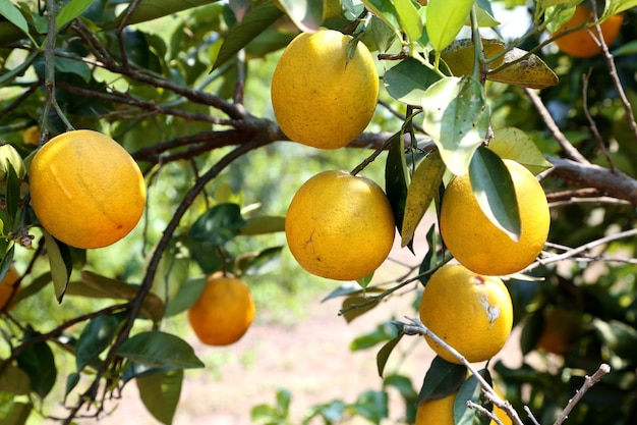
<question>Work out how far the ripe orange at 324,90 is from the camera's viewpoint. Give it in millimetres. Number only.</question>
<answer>749</answer>
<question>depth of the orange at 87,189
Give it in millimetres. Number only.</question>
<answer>772</answer>
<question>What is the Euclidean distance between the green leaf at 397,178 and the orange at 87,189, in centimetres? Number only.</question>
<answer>21.5</answer>
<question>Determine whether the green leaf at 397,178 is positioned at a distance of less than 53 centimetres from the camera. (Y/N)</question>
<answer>N.</answer>
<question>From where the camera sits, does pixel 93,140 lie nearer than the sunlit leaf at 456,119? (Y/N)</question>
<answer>N.</answer>
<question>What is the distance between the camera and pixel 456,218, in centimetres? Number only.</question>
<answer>73.4</answer>
